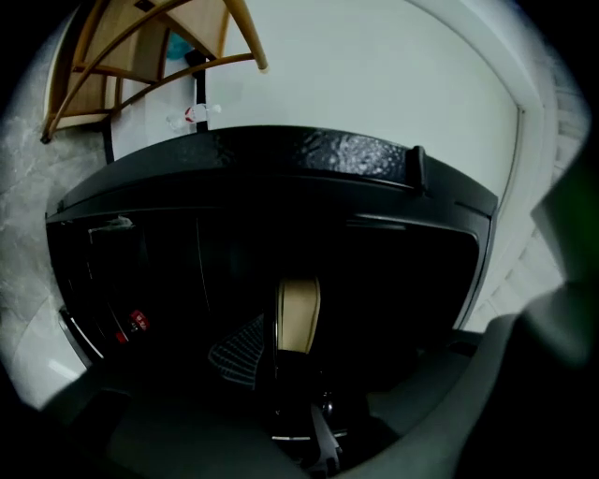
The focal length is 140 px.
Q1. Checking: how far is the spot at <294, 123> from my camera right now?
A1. 0.455 m.

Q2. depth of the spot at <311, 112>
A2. 0.433 m.

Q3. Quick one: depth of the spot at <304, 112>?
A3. 0.433 m.

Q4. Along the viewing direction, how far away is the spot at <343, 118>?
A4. 0.443 m.

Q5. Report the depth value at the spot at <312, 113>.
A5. 0.436 m.

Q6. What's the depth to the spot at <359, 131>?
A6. 0.467 m.

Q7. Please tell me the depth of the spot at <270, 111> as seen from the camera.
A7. 0.429 m.

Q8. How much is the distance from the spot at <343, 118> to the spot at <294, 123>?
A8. 0.197 m.

